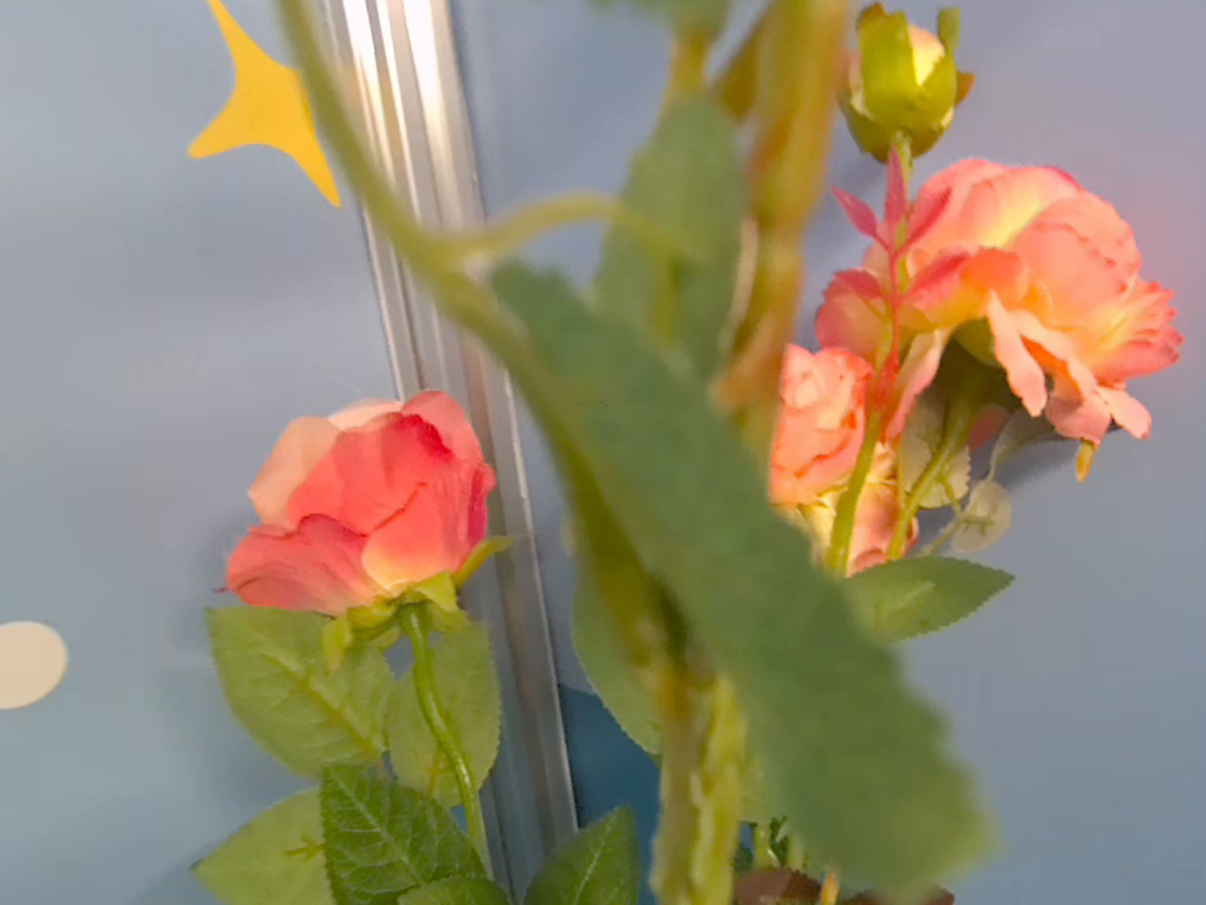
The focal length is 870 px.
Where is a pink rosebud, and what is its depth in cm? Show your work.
Position in the image: (373, 481)
Opposite edges: (247, 535), (492, 471)
Apparent span = sqrt((492 - 247)^2 + (535 - 471)^2) = 253 px
Physical span: about 7.4 cm
Depth = focal length * physical span / apparent span = 870 * 7.4 / 253 = 25.4 cm
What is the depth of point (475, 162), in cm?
34.2
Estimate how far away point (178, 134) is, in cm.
28.8
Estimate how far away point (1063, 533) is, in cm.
24.9
